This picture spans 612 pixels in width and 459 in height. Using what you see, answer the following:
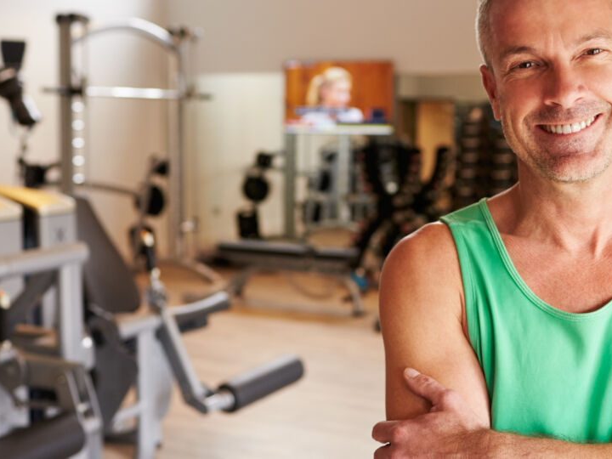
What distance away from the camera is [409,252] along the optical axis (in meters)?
1.08

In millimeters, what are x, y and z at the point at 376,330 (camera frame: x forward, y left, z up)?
(5473, -478, -685)

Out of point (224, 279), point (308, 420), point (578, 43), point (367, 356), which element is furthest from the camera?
point (224, 279)

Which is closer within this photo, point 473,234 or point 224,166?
point 473,234

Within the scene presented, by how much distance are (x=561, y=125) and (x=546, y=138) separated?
0.08ft

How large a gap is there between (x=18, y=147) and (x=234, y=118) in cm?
213

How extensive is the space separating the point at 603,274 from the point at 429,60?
6.00 meters

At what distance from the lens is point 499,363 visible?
100 centimetres

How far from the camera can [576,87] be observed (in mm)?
975

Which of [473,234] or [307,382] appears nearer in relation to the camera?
[473,234]

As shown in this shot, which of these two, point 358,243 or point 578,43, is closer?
point 578,43

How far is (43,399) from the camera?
9.67 feet

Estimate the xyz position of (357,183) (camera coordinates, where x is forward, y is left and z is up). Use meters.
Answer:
(7.80, -0.50, 0.45)

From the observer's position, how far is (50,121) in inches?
286

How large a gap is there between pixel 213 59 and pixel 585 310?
24.2ft

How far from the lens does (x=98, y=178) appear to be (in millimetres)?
7799

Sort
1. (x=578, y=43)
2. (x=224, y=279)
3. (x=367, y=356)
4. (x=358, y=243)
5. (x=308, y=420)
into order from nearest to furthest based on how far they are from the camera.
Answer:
(x=578, y=43) → (x=308, y=420) → (x=367, y=356) → (x=358, y=243) → (x=224, y=279)

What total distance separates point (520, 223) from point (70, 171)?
12.5 ft

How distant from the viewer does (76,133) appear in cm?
454

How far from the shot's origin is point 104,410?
3166 mm

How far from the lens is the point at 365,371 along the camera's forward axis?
4542 millimetres

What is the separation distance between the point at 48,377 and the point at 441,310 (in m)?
1.81

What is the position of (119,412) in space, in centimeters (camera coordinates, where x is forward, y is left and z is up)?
(312, 71, -69)
